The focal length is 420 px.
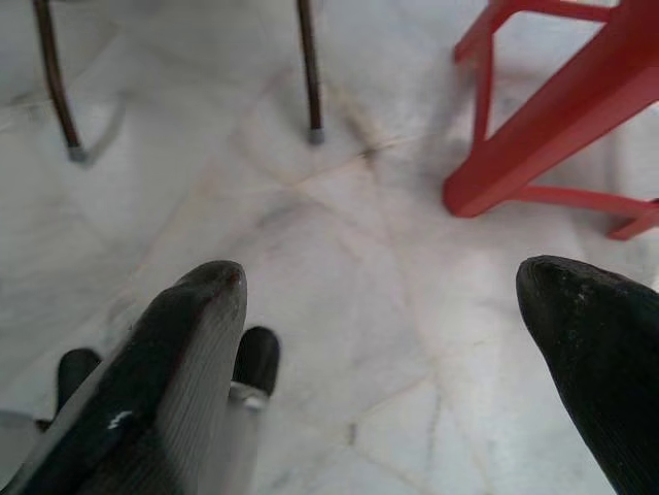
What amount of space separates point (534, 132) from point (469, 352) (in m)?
0.357

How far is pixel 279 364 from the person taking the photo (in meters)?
0.656

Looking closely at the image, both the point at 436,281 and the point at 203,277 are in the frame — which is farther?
the point at 436,281

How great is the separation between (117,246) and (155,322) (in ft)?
2.250

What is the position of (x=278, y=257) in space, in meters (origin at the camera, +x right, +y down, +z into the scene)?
(-0.078, 0.013, 0.685)

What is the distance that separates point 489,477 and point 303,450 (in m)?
0.292

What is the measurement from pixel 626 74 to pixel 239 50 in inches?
26.05

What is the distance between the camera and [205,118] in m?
0.757

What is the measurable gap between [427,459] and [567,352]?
25.44 inches

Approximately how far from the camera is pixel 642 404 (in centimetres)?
6.4

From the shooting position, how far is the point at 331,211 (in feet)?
2.301

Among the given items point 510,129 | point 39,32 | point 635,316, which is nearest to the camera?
point 635,316

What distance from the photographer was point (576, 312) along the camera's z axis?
7.8 cm

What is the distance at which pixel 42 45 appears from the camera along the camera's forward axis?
631 mm

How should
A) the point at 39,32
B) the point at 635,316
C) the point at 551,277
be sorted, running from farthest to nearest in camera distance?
1. the point at 39,32
2. the point at 551,277
3. the point at 635,316

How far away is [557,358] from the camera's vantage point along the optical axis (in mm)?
85

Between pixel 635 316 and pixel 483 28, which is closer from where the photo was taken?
pixel 635 316

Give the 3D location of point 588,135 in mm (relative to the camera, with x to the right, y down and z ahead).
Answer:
(278, -121, 433)

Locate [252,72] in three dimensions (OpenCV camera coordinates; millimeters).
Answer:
(-138, -334, 777)

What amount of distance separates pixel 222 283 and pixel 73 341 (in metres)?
0.692

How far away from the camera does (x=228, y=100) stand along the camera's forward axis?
76.4cm

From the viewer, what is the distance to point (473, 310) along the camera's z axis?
67.9cm

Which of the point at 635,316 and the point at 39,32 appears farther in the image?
the point at 39,32
